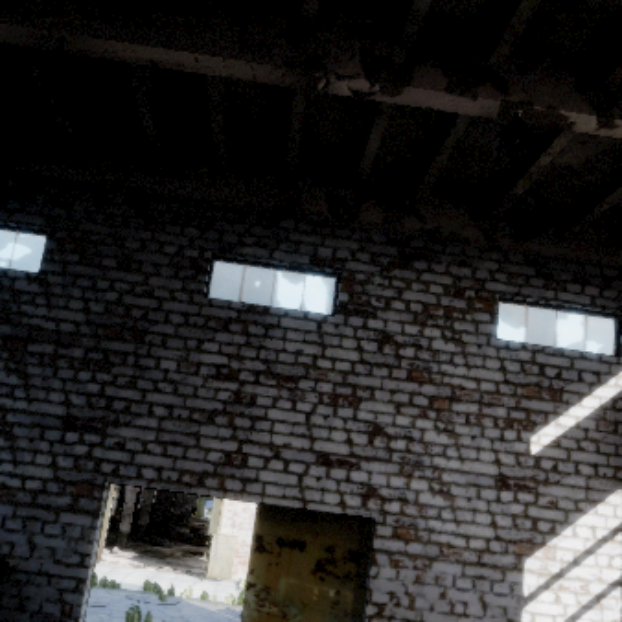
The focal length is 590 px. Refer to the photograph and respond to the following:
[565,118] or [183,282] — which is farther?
[183,282]

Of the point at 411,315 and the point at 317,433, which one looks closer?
the point at 317,433

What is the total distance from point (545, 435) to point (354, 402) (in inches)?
163

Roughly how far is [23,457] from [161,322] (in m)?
3.87

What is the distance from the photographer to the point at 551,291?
13.5 metres

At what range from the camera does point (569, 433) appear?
12580 millimetres

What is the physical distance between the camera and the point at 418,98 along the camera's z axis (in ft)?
30.4

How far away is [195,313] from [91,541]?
200 inches

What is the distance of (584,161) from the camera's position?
454 inches

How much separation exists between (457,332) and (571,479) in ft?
12.7

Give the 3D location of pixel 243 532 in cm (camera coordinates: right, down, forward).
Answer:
(-343, 1133, 2875)

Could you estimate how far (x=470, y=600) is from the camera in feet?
37.2

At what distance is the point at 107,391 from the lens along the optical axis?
11.9 m

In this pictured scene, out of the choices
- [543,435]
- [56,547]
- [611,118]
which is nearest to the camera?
[611,118]

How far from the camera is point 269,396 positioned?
1220 centimetres

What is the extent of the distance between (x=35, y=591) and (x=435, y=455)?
330 inches

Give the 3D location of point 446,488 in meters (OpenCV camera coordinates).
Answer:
(2.79, 3.72, 11.98)

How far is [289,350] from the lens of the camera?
12531 millimetres

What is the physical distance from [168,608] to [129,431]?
11.7 meters

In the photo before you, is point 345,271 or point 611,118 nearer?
point 611,118

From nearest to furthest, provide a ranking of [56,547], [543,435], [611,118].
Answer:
1. [611,118]
2. [56,547]
3. [543,435]

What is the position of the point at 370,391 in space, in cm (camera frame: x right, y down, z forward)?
(125, 175, 1244)

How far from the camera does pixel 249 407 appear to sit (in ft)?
39.6
